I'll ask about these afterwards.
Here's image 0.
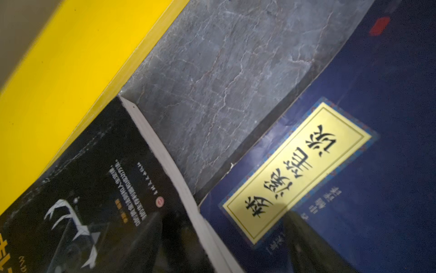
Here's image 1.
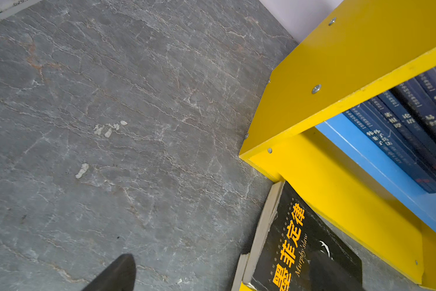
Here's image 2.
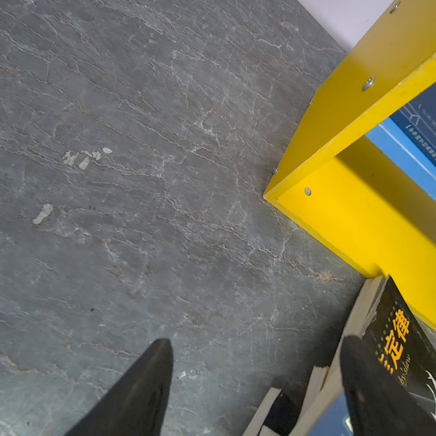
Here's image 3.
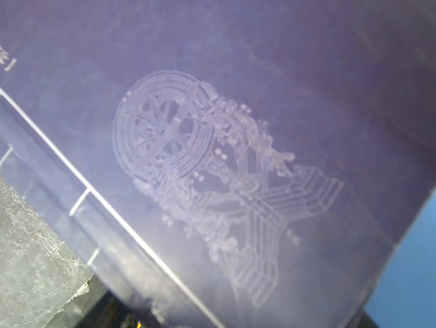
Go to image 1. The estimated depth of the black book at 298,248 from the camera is 28.2cm.
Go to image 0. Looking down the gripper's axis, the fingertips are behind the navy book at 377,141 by 1.1cm.
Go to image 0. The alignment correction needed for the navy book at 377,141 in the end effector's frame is 8.8cm right and 4.6cm up.
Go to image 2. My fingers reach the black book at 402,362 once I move 16.1cm right, 16.3cm down and 10.5cm forward.
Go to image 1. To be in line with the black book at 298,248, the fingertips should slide 11.7cm right.
